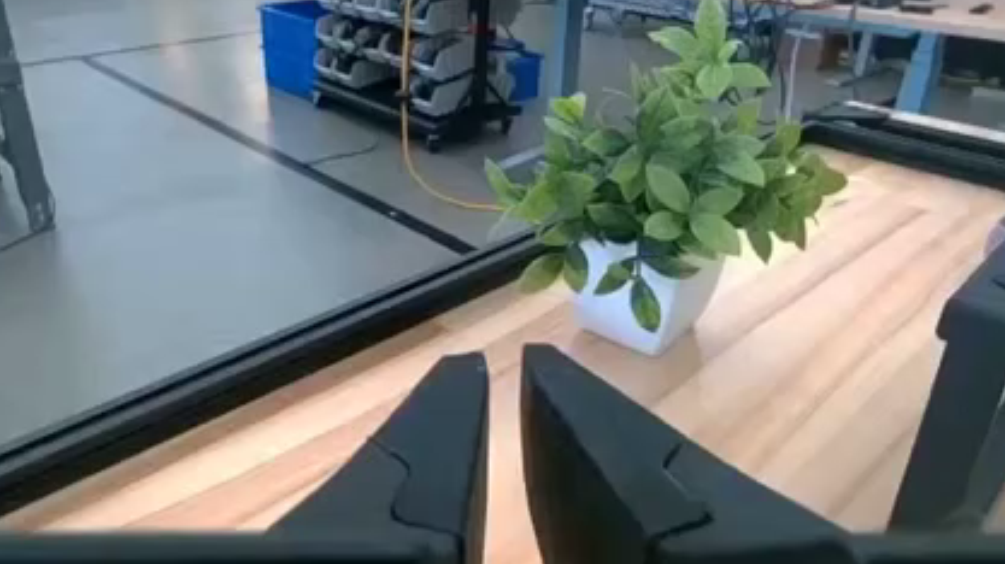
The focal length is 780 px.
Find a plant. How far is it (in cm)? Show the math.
Position in the image: (661, 179)
Endpoints: (521, 284), (757, 118)
Size in the image = sqrt((757 - 521)**2 + (284 - 118)**2) = 289 px
Physical size ~ 13.2 cm
Distance = focal length * physical size / size in the image = 780 * 13.2 / 289 = 35.6 cm
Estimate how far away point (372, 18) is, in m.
3.260
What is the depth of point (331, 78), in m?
3.581
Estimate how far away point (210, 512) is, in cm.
31.6
